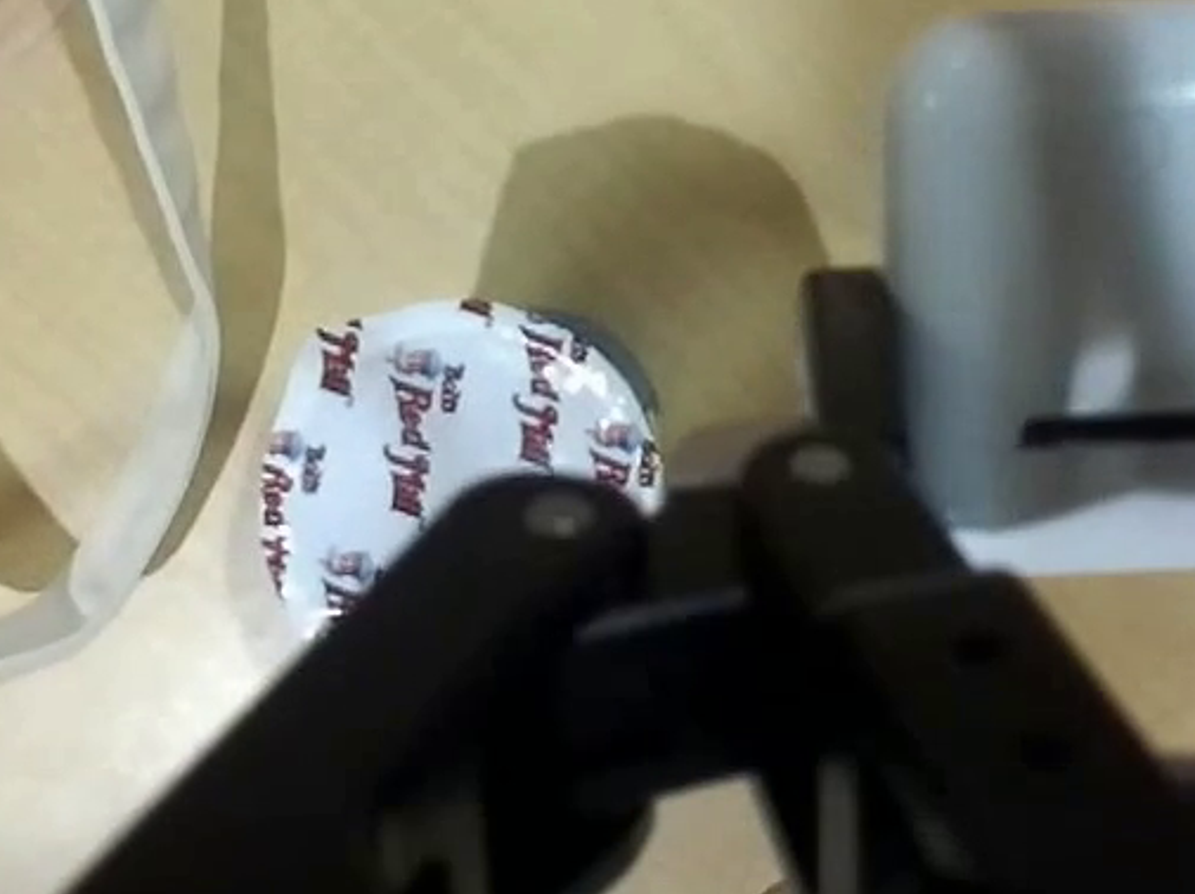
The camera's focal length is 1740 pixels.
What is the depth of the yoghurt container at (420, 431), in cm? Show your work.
Real size ≈ 9.8 cm
Edges: (257, 505), (629, 364)
Size in pixels = √((629 - 257)² + (505 - 364)²) = 398 px
Distance = focal length × real size / size in pixels = 1740 × 9.8 / 398 = 42.8 cm
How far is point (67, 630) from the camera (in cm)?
51.2
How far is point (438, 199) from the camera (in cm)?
49.6
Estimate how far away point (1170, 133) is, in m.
0.157
